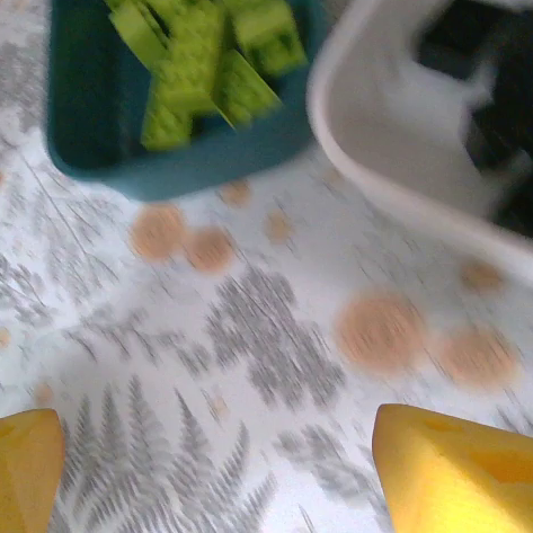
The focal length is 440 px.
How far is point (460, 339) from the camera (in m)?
0.20
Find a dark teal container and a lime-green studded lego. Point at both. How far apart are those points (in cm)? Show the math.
Dark teal container: at (98, 87), depth ≈ 30.5 cm
Lime-green studded lego: at (266, 28), depth ≈ 24.7 cm
Offset across the image ≈ 11.0 cm
Depth offset = 30.5 − 24.7 = 5.8 cm
Total distance = √(offset across the image² + depth offset²) = √(11.0² + 5.8²) = 12.4 cm
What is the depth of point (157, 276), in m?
0.28
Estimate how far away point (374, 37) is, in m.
0.20
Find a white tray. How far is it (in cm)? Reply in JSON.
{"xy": [385, 115], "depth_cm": 23.6}
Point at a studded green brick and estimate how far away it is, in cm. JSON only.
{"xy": [188, 73], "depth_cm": 26.3}
